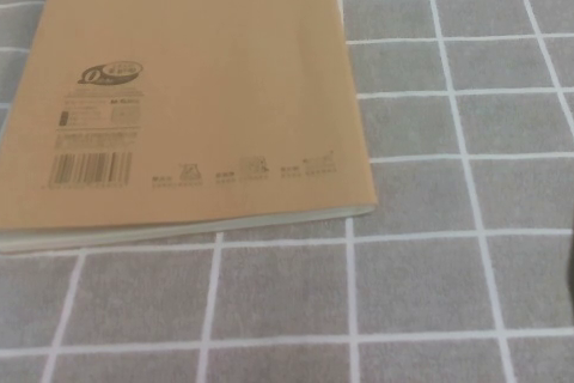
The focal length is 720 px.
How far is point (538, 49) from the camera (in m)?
0.360
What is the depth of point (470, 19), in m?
0.379
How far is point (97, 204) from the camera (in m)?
0.286
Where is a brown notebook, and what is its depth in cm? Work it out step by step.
Position in the image: (196, 73)
Endpoints: (15, 96), (348, 58)
Size in the image = √((348 - 15)² + (96 - 58)²) = 335 px
Real size ≈ 15.3 cm
Distance = focal length · real size / size in the image = 720 · 15.3 / 335 = 32.9 cm
